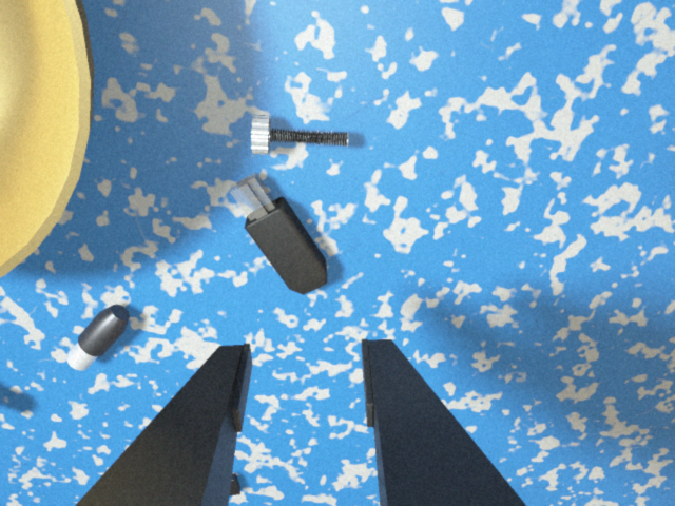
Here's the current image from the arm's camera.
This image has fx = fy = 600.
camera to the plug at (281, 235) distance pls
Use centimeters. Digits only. 24.1
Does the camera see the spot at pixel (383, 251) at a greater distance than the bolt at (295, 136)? yep
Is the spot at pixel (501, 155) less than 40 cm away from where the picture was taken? yep
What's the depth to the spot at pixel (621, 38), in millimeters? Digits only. 220
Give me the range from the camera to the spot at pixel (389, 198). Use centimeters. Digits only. 24.8
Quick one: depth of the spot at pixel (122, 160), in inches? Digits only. 9.3
